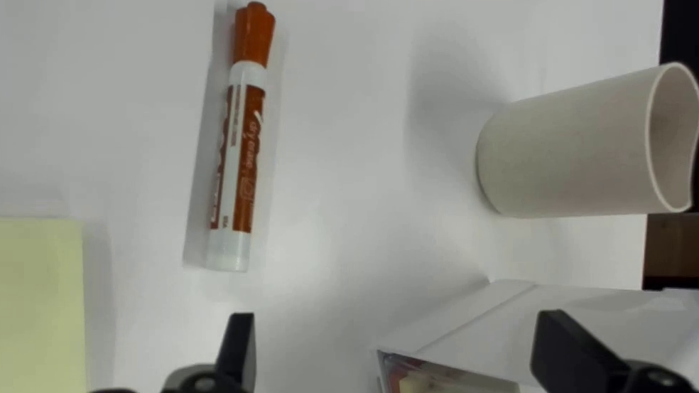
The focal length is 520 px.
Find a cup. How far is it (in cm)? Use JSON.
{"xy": [581, 150], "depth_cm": 28.2}
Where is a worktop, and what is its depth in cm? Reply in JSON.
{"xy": [361, 106], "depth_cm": 28.2}
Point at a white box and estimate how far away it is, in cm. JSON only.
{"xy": [500, 331], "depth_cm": 27.1}
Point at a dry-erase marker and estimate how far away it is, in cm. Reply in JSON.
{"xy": [242, 146], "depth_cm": 22.1}
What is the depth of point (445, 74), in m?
0.321
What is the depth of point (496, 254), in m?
0.359
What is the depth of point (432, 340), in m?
0.281
